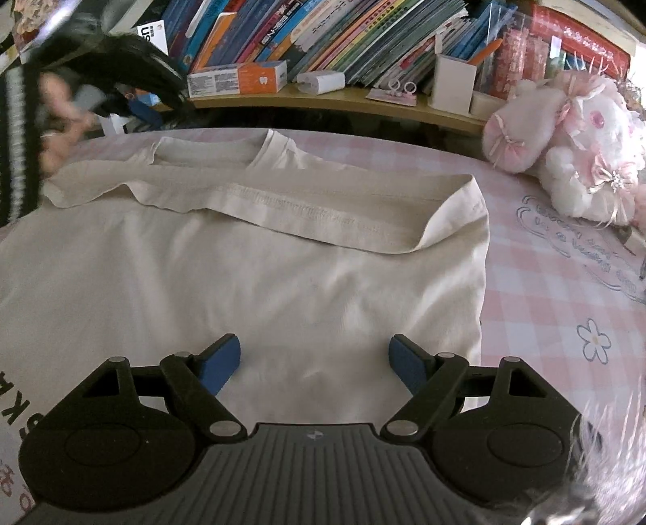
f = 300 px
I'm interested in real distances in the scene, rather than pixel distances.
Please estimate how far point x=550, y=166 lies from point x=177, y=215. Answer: About 37.5 cm
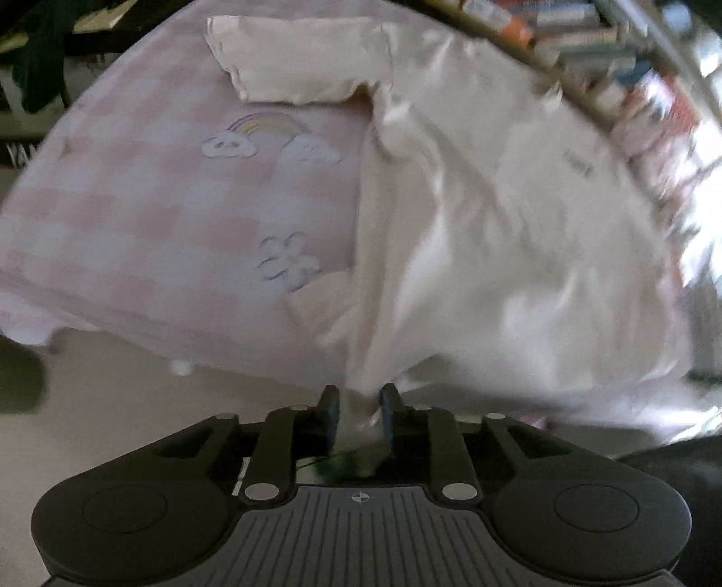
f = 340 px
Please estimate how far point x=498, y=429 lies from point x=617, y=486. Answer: About 3.9 cm
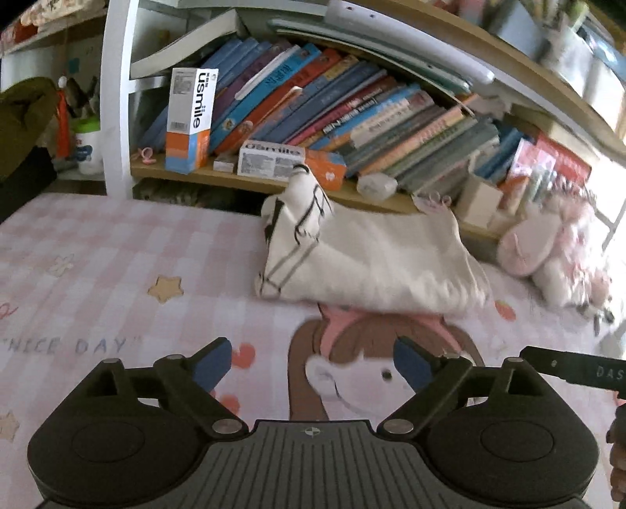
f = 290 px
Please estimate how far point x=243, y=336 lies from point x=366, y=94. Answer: About 34.5 cm
